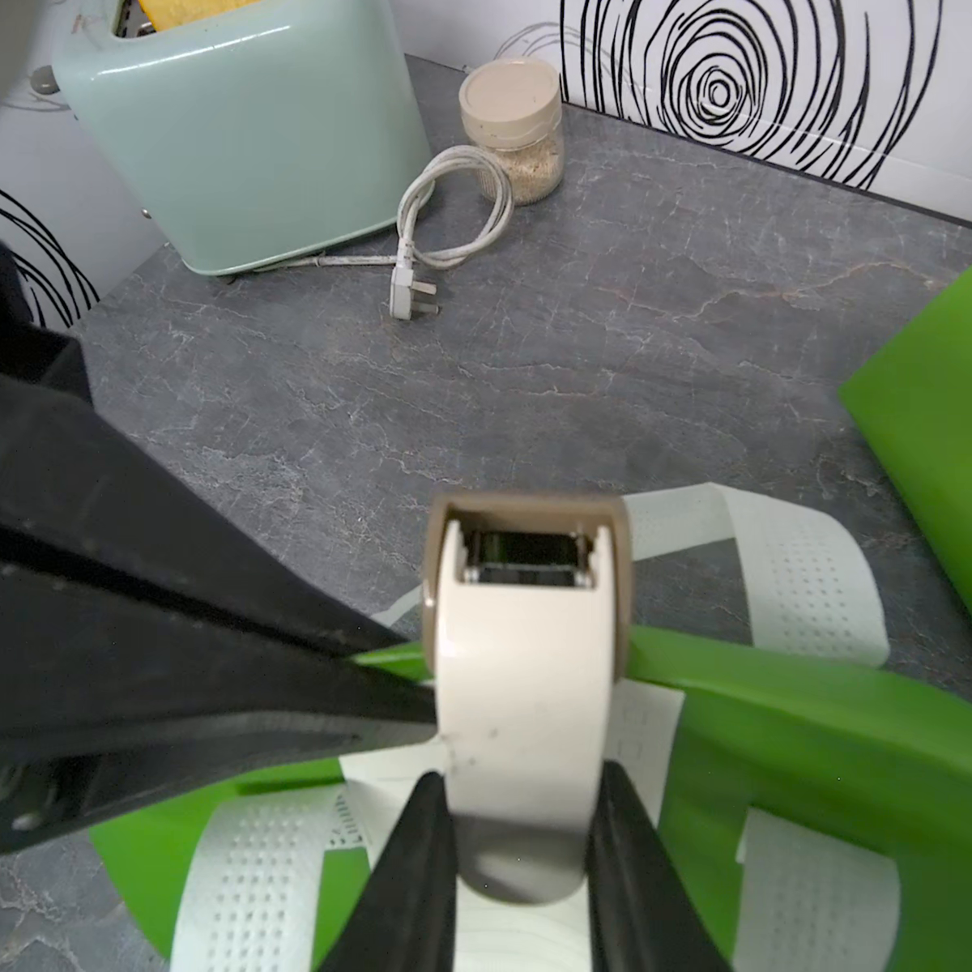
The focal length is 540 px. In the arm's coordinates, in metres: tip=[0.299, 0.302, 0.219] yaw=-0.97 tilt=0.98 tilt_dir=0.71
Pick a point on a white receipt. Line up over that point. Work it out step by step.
White receipt: at (645, 729)
Going straight down, the gripper lands at: (520, 793)
Gap right in the picture ~ 0.022 m
Gap up in the picture ~ 0.011 m
Picture right, in the arm's axes = (cos(yaw), sin(yaw)) = (cos(-0.97), sin(-0.97)) = (0.565, -0.825)
Picture up, in the arm's axes = (-sin(yaw), cos(yaw)) = (0.825, 0.565)
Move = gap right * picture right + gap up * picture up = 0.022 * (0.565, -0.825) + 0.011 * (0.825, 0.565) = (0.022, -0.012) m
Target = tip + move = (0.299, 0.302) + (0.022, -0.012) = (0.321, 0.290) m
Length of the move = sqrt(0.022**2 + (-0.012)**2) = 0.025 m
Lined up before moving (within 0.02 m)? 0.025 >= 0.02, so no
